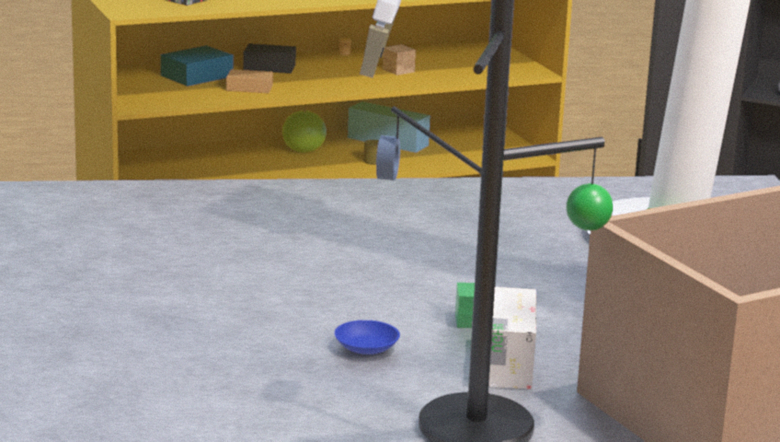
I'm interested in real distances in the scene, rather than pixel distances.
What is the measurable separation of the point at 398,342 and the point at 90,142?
3.757 ft

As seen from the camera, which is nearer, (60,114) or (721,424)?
(721,424)

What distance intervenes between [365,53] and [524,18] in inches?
43.37

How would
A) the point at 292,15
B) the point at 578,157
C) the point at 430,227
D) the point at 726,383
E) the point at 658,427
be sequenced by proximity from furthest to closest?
the point at 578,157, the point at 292,15, the point at 430,227, the point at 658,427, the point at 726,383

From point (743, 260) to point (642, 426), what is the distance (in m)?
0.28

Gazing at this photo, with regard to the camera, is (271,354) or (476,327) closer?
(476,327)

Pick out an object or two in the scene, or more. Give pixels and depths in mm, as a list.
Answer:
- ball [590, 207]: 1927 mm

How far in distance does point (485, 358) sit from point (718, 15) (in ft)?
1.71

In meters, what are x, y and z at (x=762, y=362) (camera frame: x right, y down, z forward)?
(0.391, 0.148, 1.858)

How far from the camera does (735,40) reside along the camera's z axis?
2.15 meters

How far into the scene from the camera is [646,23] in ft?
20.91

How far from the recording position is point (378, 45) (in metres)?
2.37

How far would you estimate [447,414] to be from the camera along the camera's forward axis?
6.573 feet

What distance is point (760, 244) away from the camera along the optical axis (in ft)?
7.05

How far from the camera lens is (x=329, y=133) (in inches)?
136.82

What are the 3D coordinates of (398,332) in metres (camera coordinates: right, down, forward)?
(0.011, 0.138, 2.192)

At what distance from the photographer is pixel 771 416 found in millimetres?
1894

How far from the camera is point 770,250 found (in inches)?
85.11
